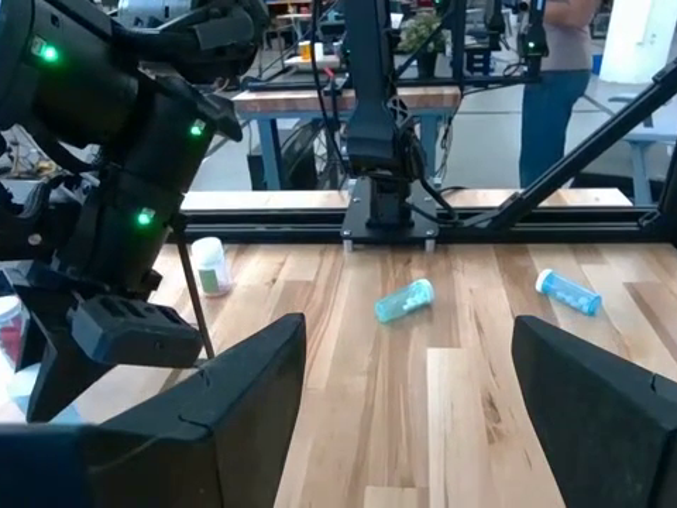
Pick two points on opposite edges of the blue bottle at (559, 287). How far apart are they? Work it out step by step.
Physical span ~ 6.6 cm
Opposite edges: (538, 277), (598, 307)
Apparent span = sqrt((598 - 538)**2 + (307 - 277)**2) = 67 px
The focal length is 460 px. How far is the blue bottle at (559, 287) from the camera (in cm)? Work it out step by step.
Distance = focal length * physical span / apparent span = 460 * 6.6 / 67 = 45.3 cm
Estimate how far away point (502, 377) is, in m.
0.395
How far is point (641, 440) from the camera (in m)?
0.065
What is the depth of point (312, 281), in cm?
54.3
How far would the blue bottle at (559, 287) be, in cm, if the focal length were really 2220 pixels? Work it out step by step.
Distance = focal length * physical span / apparent span = 2220 * 6.6 / 67 = 218.7 cm
